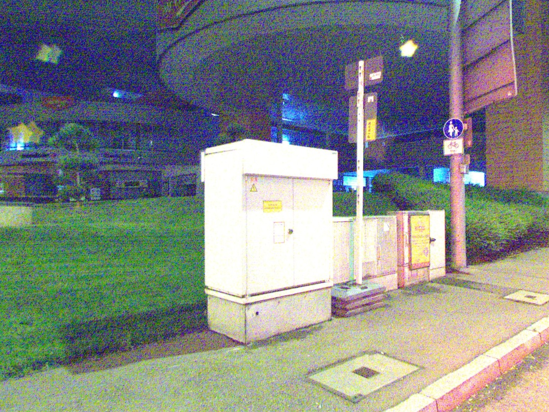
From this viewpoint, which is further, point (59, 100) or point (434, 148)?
point (59, 100)

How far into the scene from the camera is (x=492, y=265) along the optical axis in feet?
26.9

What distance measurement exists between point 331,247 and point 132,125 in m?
55.5

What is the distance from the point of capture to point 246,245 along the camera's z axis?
3893 mm

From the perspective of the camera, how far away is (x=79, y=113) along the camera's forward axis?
48254 mm

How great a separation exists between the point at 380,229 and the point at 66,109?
50840mm

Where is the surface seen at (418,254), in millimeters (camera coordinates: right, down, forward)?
(2396, 778, 6679)

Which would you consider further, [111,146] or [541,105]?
[111,146]

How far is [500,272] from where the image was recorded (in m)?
7.51

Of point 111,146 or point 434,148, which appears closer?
point 434,148

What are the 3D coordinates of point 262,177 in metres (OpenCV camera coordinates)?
(-0.11, -0.27, 4.05)

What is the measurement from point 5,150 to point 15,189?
6498 millimetres

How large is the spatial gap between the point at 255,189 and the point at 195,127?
169 ft

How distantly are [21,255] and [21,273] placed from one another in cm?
59

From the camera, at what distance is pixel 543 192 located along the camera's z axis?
76.7 ft

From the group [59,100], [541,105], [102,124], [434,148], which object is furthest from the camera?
[102,124]

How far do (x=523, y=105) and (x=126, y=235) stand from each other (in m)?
25.1

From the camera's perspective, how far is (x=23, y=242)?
6057 mm

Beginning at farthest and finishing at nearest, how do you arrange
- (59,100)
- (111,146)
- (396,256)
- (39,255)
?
(111,146) > (59,100) > (396,256) > (39,255)

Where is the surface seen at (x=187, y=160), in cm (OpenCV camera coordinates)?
(-1118, -571, 5289)

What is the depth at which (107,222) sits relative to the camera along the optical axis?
8.75 m

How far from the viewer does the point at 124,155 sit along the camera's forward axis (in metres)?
49.2

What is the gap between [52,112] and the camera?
48377 millimetres
